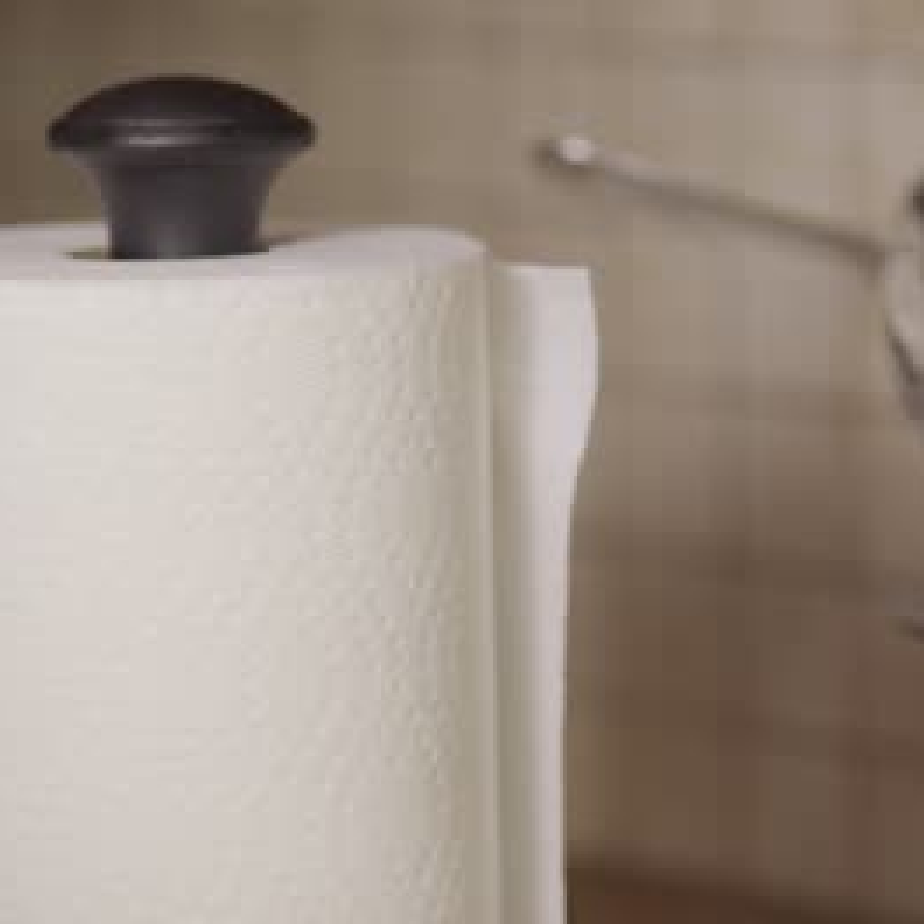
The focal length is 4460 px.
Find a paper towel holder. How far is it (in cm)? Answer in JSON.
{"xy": [183, 162], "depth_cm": 91.2}
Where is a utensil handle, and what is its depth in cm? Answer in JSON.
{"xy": [701, 194], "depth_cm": 113.8}
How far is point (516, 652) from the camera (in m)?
0.968
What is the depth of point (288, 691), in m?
0.901
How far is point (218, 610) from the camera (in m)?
0.894
